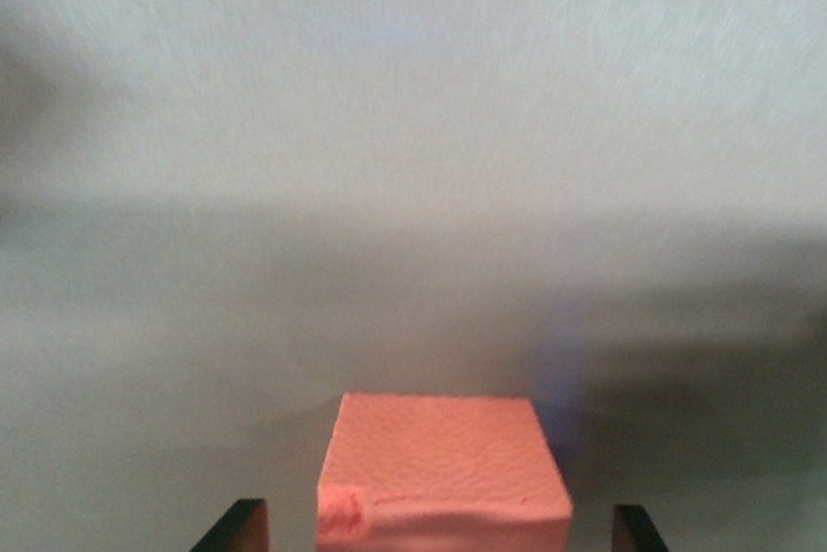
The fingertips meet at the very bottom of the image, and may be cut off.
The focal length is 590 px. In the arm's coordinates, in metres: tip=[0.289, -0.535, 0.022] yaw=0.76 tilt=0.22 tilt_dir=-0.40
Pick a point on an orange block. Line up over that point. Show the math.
Orange block: pixel (445, 525)
Where the gripper would land: (441, 535)
Error right in the picture ≈ 0.001 m
Error up in the picture ≈ 0.024 m
Picture right, in the arm's axes = (cos(yaw), sin(yaw)) = (cos(0.76), sin(0.76)) = (0.725, 0.689)
Picture up, in the arm's axes = (-sin(yaw), cos(yaw)) = (-0.689, 0.725)
Move = error right × picture right + error up × picture up = 0.001 × (0.725, 0.689) + 0.024 × (-0.689, 0.725) = (-0.016, 0.018) m
New position = tip + move = (0.289, -0.535) + (-0.016, 0.018) = (0.273, -0.517) m
Length of the move = √((-0.016)² + 0.018²) = 0.024 m
Lined up before the move (within 0.02 m)? 0.024 ≥ 0.02, so no
